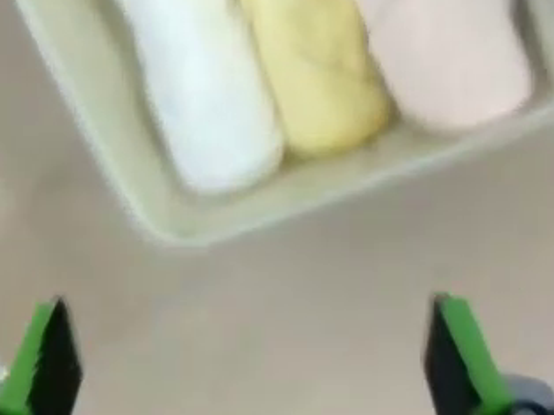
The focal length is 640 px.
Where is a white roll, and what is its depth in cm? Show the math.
Position in the image: (187, 64)
Endpoints: (140, 61), (245, 25)
Size in pixels = sqrt((245 - 140)**2 + (61 - 25)**2) = 111 px
Actual size ~ 7.3 cm
Depth = focal length * actual size / size in pixels = 640 * 7.3 / 111 = 42.1 cm
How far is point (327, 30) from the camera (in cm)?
39.4
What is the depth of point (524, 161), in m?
0.489
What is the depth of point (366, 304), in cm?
54.8
